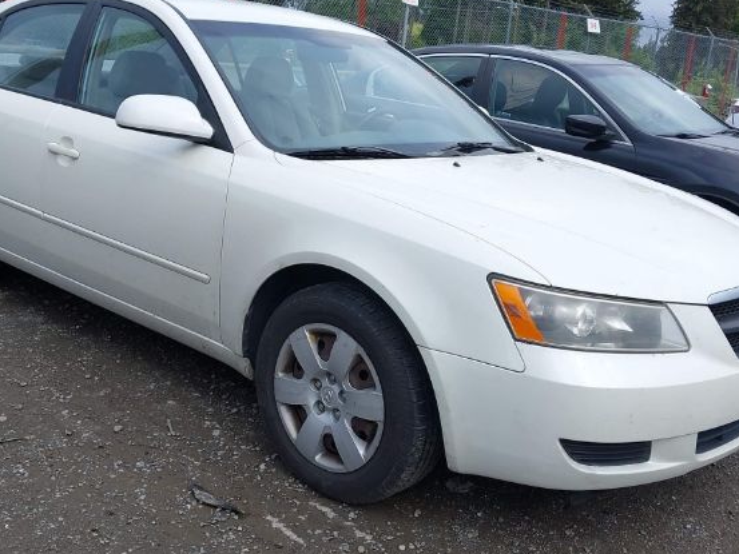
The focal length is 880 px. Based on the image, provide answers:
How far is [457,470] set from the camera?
2682 millimetres

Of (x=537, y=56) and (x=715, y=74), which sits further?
(x=715, y=74)

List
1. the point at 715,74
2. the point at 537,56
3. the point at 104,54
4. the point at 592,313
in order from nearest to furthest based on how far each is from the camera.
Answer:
the point at 592,313 < the point at 104,54 < the point at 537,56 < the point at 715,74

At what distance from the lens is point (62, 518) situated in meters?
2.72

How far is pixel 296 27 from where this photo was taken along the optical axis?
3.90 metres

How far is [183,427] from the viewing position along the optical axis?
3.40 m

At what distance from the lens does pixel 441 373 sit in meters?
2.58

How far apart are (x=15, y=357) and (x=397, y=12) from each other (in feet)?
38.2

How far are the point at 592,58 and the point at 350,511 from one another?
466 centimetres

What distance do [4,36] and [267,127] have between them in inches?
76.0

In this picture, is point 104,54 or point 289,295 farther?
point 104,54

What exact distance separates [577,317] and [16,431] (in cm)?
208

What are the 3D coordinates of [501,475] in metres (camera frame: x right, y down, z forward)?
(0.39, 0.59, 2.64)

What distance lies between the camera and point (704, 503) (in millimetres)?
3193

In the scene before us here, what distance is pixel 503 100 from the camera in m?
6.36

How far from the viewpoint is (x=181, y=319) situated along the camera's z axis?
3392 millimetres

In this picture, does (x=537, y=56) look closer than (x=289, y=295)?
No

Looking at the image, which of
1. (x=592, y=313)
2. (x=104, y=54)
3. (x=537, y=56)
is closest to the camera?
(x=592, y=313)

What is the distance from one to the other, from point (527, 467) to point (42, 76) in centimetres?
286

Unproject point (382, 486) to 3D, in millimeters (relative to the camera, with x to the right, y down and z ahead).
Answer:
(41, 654, 2772)

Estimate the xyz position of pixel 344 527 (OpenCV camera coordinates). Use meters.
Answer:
(-0.08, 0.79, 2.80)

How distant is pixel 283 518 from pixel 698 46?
69.9 feet

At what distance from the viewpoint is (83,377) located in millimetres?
3776
